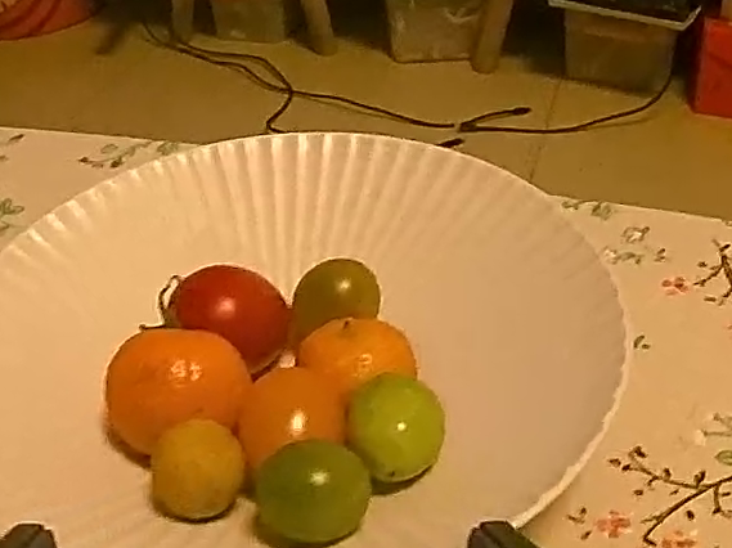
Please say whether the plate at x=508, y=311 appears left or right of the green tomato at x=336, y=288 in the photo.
Right.
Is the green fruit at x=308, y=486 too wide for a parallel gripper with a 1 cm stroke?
Yes.
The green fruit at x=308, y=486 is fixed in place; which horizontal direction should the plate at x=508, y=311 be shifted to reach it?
Left.
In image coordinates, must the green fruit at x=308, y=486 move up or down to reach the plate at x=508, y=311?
Up.
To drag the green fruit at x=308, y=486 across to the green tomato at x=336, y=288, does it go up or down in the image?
Up.
